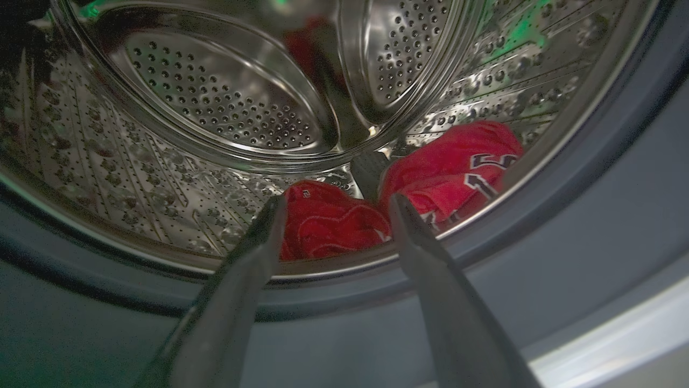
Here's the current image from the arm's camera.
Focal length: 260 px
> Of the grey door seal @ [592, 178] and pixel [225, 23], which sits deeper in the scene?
The farther one is pixel [225, 23].
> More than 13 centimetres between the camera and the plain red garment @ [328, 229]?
Yes.
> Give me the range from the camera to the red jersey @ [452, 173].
21.7 centimetres from the camera.
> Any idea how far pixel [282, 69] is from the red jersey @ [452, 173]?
Best guess: 30.0 centimetres.
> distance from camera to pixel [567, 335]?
Its depth is about 12.1 centimetres.
